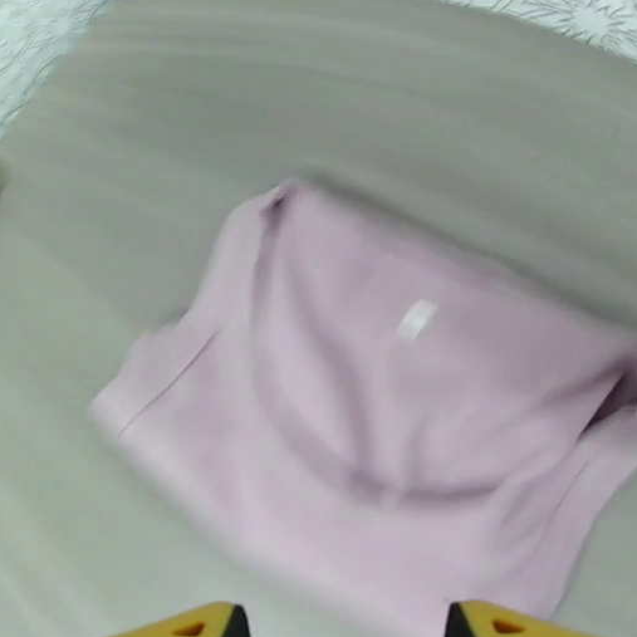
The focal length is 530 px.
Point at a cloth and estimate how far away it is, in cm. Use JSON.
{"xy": [388, 421], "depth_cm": 27.0}
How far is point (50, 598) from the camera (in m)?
0.289
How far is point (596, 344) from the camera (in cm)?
25.6
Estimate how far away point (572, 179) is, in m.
0.283
